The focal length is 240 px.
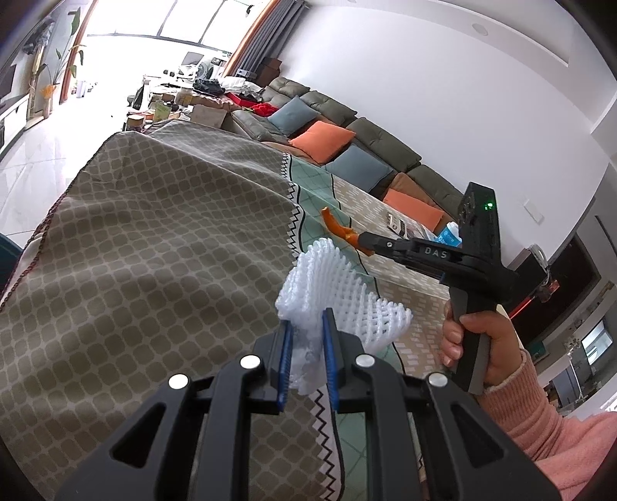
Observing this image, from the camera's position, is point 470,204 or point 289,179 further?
point 289,179

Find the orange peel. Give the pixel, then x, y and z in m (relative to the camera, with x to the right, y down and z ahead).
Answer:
[336, 227], at (0.032, -0.035, 0.289)

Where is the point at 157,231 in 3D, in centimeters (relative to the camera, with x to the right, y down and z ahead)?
(-11.6, -1.9, 15.4)

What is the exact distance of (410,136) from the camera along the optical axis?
5.446ft

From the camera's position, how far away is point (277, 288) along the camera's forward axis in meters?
0.181

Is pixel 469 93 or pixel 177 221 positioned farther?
pixel 469 93

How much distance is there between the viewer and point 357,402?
65 millimetres

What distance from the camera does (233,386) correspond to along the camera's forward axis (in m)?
0.064

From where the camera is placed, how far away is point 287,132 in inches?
75.01

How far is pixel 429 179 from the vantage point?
147.1 cm

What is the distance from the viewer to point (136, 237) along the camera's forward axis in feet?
0.455

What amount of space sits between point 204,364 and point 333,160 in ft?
5.957

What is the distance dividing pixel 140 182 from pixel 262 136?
66.46 inches

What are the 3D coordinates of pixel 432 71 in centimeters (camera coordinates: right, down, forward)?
(108.6, -164.6, 140.0)

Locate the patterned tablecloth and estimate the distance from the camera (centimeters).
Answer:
(154, 278), 12.5 centimeters

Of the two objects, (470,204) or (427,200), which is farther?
(427,200)

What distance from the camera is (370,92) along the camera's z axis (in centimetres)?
183.7

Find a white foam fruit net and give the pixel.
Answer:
(339, 301)

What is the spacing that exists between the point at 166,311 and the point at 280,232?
0.482 feet

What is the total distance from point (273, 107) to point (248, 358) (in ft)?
8.533
